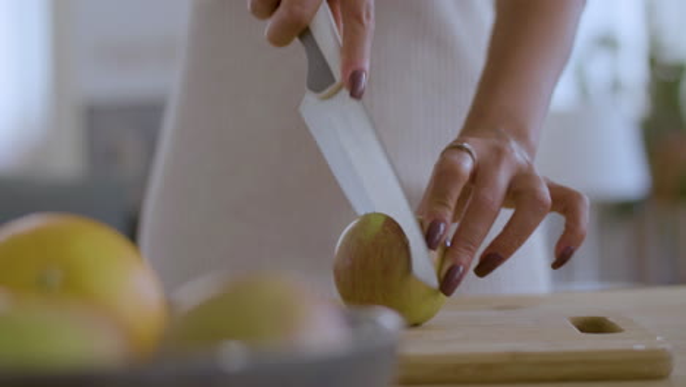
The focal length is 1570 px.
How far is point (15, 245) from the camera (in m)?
0.694
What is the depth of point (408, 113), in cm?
128.9
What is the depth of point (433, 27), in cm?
130.1
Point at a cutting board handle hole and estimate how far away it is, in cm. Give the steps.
Pixel: (595, 324)
Opposite edges: (569, 321), (623, 330)
Span in pixels = sqrt((623 - 569)^2 + (330 - 321)^2) = 55 px
Physical span: about 3.6 cm
Distance from the camera = focal length * physical span / span in pixels = 1570 * 3.6 / 55 = 102.8 cm
